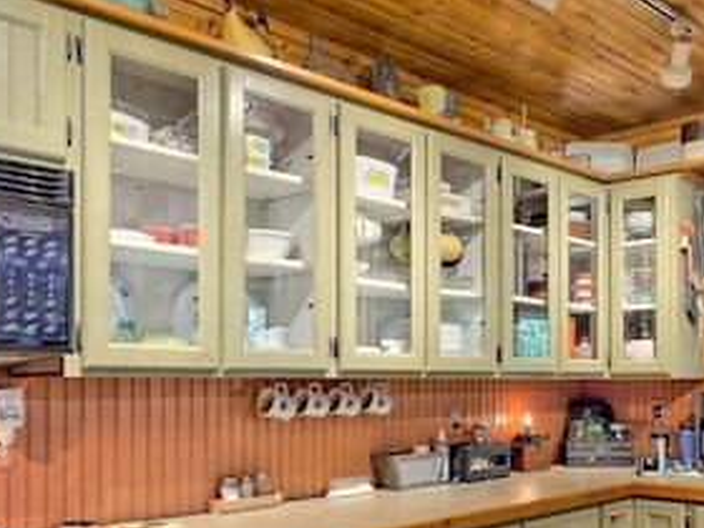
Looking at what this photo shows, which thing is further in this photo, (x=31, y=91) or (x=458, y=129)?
(x=458, y=129)

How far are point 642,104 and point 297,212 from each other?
6.55ft

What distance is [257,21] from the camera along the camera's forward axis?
2.97 m

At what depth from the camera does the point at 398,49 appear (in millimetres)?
3412

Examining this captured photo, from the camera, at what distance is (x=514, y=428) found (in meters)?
3.73

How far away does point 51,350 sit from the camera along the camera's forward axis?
6.92 ft

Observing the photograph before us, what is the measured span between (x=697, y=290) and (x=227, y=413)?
217 centimetres

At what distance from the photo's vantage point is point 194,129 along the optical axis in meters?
2.51

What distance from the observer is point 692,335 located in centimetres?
362

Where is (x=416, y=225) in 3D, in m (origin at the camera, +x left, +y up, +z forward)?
(-0.24, 0.13, 3.04)

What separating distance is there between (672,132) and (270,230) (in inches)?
92.7

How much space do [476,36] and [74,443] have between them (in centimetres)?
201

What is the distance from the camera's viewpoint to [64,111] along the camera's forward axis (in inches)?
88.5

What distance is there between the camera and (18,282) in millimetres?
2071

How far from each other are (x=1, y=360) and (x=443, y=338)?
146cm

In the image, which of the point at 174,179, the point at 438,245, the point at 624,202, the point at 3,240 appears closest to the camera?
the point at 3,240

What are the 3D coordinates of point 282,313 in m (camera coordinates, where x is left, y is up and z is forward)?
(0.20, -0.16, 2.68)

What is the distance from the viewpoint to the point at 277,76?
2.70m

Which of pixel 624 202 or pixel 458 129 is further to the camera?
pixel 624 202

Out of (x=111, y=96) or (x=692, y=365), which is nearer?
(x=111, y=96)

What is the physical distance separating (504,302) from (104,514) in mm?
1639

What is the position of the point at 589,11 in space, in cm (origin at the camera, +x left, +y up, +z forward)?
(-85, 88, 299)

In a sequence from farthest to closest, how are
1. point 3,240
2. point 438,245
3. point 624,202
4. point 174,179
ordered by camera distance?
1. point 624,202
2. point 438,245
3. point 174,179
4. point 3,240
